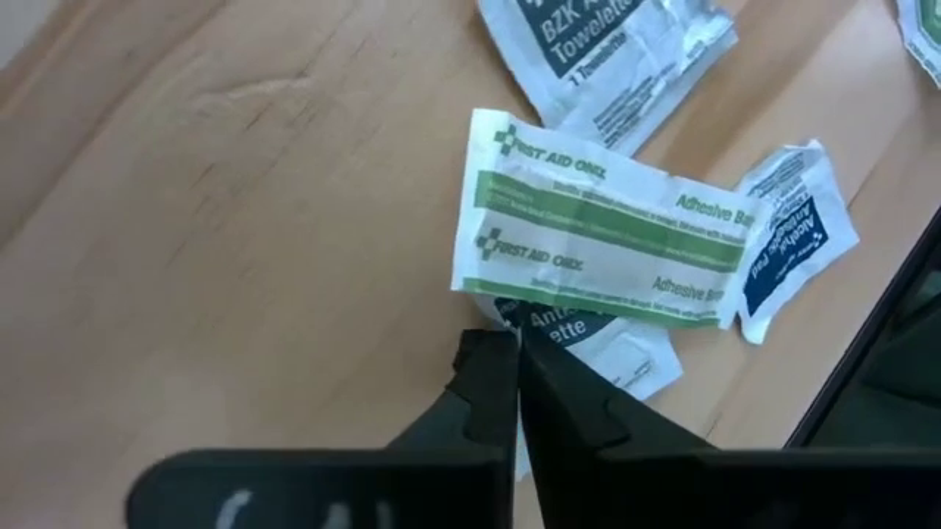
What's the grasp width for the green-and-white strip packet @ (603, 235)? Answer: 3.4 cm
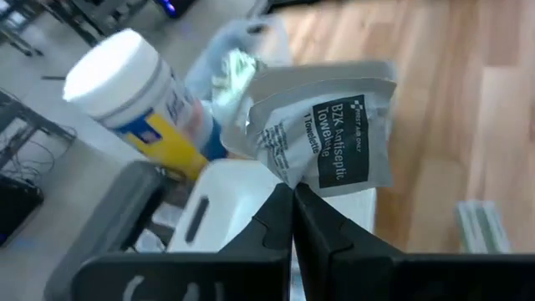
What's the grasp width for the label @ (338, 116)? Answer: 2.1 cm
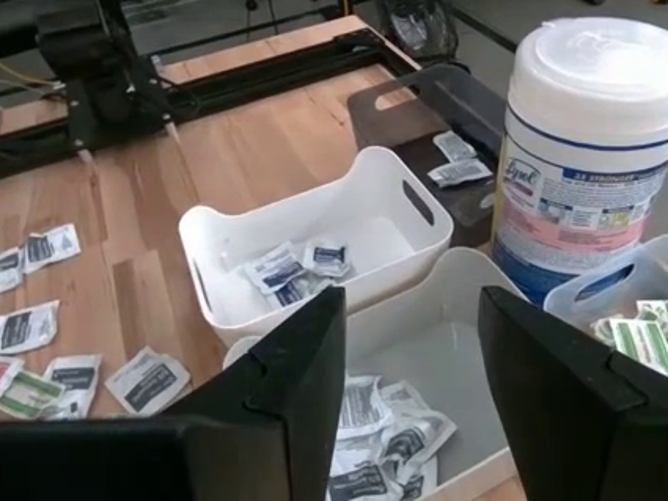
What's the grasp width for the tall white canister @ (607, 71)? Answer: 9.4 cm
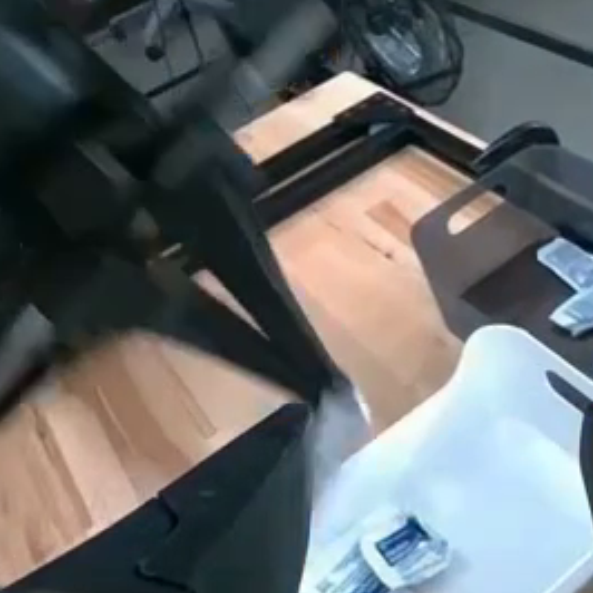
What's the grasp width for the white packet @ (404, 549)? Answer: 4.8 cm
